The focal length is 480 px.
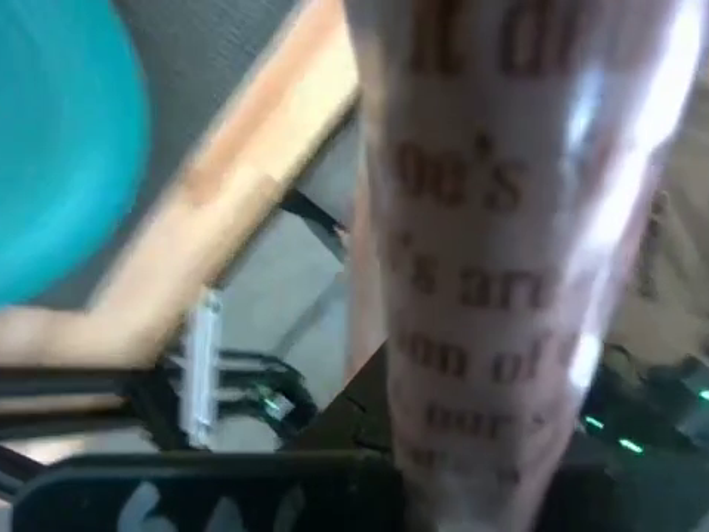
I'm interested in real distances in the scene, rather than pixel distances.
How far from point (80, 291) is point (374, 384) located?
0.376m

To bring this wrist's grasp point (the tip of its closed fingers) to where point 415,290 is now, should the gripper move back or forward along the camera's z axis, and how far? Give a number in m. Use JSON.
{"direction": "back", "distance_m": 0.060}

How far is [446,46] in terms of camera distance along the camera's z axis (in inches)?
1.55

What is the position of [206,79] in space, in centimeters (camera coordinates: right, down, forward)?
(-10.3, -13.0, 33.6)

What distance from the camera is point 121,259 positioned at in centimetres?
39.0

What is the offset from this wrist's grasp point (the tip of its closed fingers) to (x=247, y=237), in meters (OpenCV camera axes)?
(-0.118, -0.048, 0.363)

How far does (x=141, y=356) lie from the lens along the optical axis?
481 millimetres

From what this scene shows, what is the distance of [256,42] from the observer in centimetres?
34.4

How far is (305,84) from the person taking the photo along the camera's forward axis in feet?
1.297

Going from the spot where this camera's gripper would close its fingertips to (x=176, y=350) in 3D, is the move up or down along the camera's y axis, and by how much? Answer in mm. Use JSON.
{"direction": "down", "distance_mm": 67}

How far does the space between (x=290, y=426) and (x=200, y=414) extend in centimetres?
21.1

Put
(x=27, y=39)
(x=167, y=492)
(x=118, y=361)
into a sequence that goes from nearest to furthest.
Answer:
(x=167, y=492) < (x=27, y=39) < (x=118, y=361)

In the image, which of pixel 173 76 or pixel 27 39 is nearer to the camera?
pixel 27 39

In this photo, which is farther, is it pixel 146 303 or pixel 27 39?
pixel 146 303

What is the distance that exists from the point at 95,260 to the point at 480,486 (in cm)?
38.7

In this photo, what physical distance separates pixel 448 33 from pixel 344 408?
5.1 cm

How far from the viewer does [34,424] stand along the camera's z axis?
418 mm

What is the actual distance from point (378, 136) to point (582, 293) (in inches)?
1.00

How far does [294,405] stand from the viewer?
26.34 inches

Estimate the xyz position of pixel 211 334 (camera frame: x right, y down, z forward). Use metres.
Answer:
(-0.142, 0.069, 0.482)

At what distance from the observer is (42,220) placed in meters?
0.304

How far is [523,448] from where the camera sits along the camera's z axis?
0.050 meters

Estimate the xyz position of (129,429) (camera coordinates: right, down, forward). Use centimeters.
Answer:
(-22.4, 16.3, 47.9)

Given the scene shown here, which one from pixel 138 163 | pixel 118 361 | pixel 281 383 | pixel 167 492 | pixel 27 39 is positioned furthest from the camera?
pixel 281 383

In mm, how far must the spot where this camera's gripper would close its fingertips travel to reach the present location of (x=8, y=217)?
296

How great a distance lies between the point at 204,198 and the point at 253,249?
96 mm
